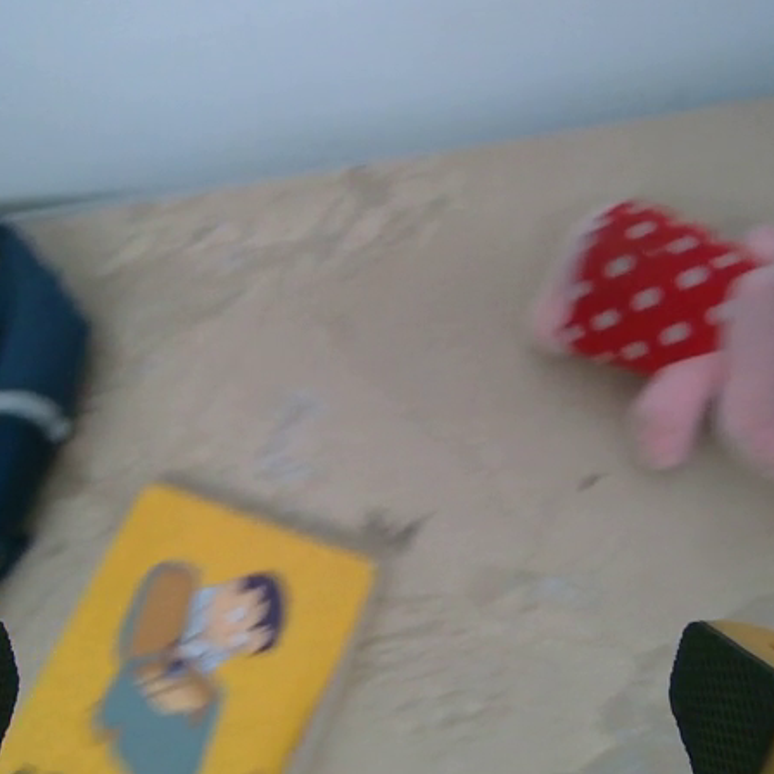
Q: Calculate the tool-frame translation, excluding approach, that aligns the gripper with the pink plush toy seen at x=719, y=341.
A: Aligning the claw with the pink plush toy seen at x=719, y=341 in the gripper frame takes 16.3 centimeters right and 3.4 centimeters down.
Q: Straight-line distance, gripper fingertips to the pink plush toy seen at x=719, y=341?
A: The pink plush toy seen at x=719, y=341 sits 26.6 centimeters from the gripper's fingertips.
